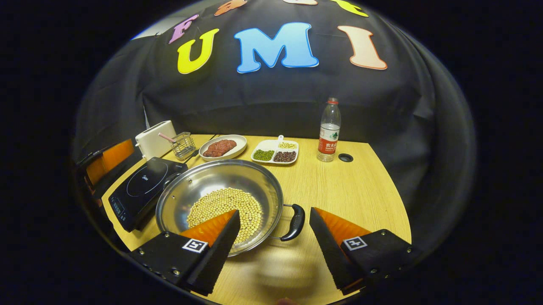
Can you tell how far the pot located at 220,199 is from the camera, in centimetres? It's about 29.2 cm away.
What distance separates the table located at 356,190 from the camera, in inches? The depth is 11.6 in.
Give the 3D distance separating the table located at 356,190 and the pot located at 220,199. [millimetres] approx 341 mm
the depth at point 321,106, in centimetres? Somewhere near 47.7 cm.
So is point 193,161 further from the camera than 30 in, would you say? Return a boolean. false
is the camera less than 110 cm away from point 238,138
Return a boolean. true
